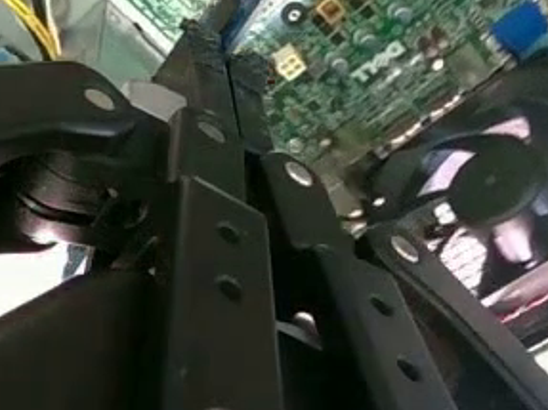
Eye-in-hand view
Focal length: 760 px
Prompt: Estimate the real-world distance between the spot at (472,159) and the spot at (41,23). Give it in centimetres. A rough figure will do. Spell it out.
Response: Eighteen centimetres

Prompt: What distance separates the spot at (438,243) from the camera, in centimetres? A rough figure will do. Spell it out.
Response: Thirty centimetres

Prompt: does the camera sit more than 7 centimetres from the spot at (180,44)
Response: Yes

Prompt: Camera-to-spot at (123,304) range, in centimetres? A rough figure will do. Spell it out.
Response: Eight centimetres

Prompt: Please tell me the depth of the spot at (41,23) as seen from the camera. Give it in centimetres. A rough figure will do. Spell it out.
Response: Thirty-one centimetres

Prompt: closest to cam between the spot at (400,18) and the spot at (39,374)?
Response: The spot at (39,374)

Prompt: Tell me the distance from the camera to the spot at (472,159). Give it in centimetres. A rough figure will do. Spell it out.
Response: Thirty centimetres

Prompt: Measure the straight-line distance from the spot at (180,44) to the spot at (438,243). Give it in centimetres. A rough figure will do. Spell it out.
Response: Seventeen centimetres

